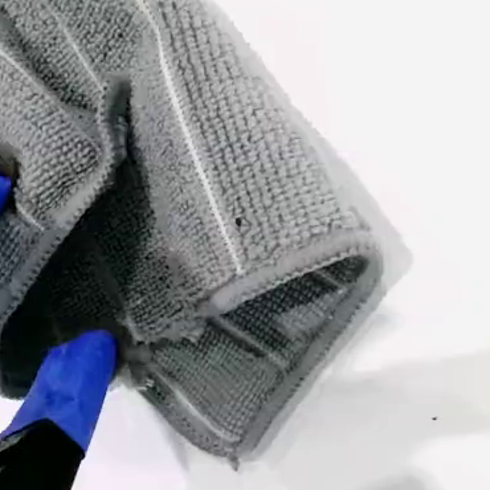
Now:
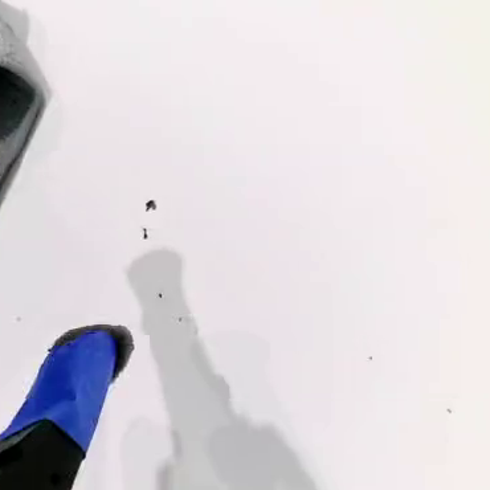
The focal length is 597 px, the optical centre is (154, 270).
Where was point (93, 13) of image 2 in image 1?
out of view
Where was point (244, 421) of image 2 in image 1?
out of view
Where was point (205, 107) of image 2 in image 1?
out of view
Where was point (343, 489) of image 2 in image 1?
out of view
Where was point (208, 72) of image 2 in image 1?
out of view
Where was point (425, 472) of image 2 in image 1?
out of view
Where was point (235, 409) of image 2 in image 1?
out of view
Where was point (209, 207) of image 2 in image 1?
out of view
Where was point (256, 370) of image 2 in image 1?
out of view
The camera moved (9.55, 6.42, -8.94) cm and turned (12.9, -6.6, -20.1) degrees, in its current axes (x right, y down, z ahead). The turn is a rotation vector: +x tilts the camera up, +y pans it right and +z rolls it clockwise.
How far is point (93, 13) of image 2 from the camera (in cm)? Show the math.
Same point in image 1: out of view, so can't triangulate
Estimated depth ≈ 19.9 cm
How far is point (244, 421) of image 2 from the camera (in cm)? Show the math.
Same point in image 1: out of view, so can't triangulate
Estimated depth ≈ 15.5 cm
